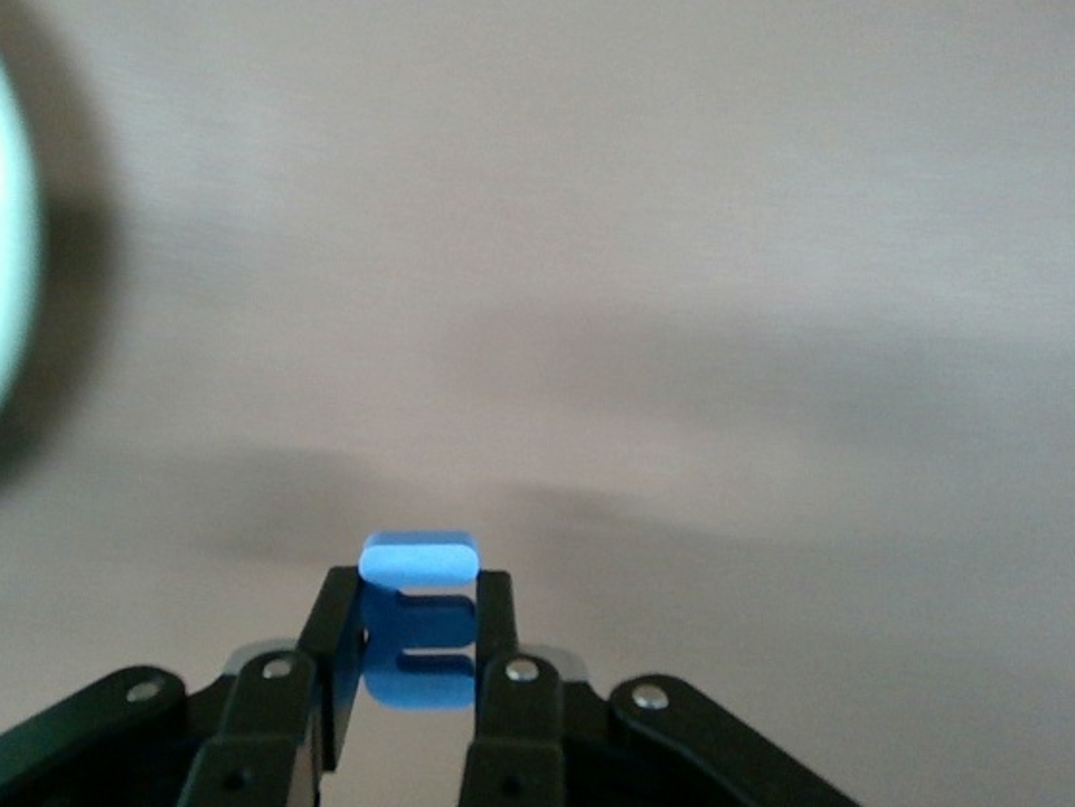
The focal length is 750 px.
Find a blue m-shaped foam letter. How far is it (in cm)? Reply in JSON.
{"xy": [415, 561], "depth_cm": 14.9}
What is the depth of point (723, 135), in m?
0.213
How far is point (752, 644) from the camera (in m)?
0.233
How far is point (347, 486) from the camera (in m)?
0.229
